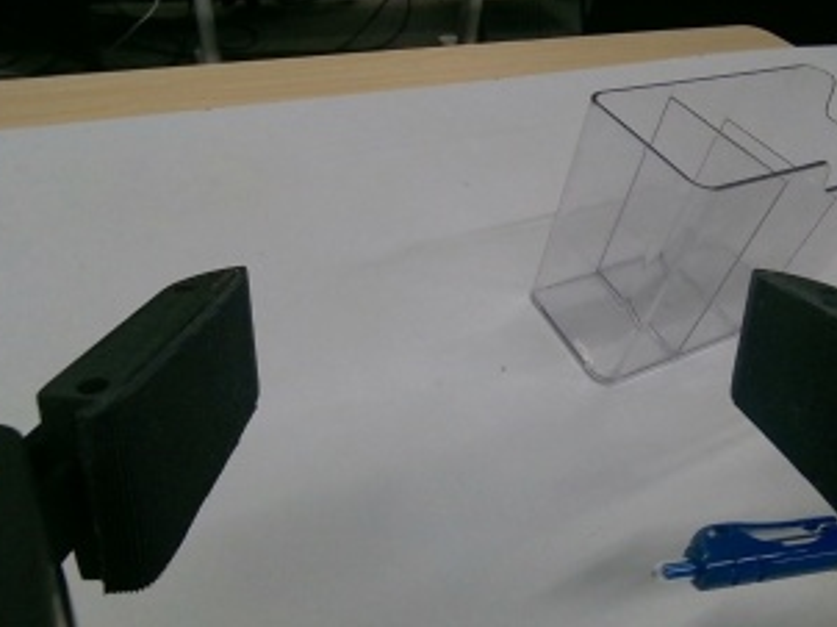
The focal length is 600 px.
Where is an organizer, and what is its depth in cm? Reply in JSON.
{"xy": [627, 292], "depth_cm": 22.3}
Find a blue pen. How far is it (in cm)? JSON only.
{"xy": [735, 553], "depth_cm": 16.8}
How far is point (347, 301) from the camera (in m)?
0.268
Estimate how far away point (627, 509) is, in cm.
21.5
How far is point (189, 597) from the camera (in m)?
0.177
